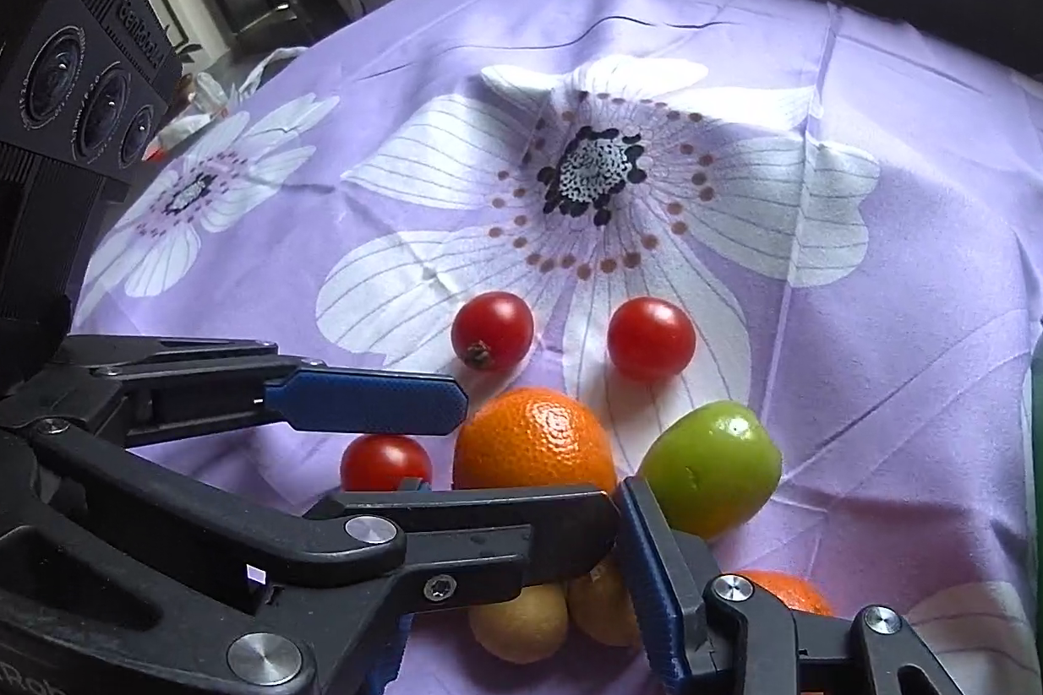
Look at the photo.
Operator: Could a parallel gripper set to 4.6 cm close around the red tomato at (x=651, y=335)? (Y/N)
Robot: Y
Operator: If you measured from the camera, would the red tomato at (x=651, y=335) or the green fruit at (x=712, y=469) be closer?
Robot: The green fruit
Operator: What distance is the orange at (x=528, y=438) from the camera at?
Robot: 115 mm
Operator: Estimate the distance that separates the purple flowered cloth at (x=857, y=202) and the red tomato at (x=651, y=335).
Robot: 100 mm
